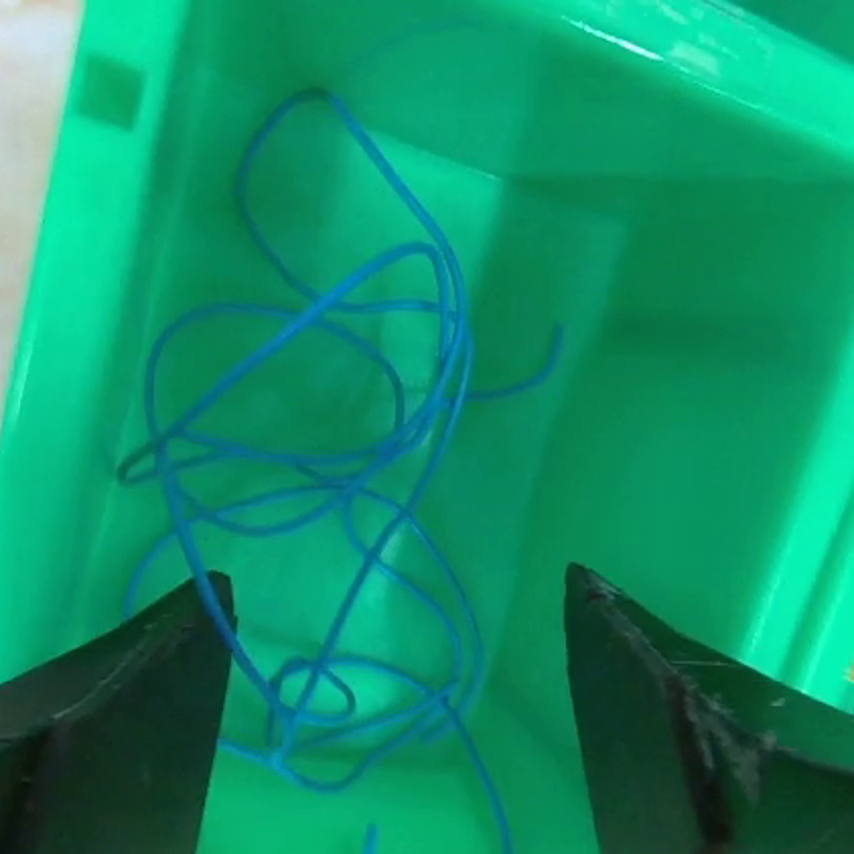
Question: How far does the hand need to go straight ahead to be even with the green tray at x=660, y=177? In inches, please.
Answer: 2.0 inches.

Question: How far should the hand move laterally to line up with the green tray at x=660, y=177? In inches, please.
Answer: Right: 1.8 inches.

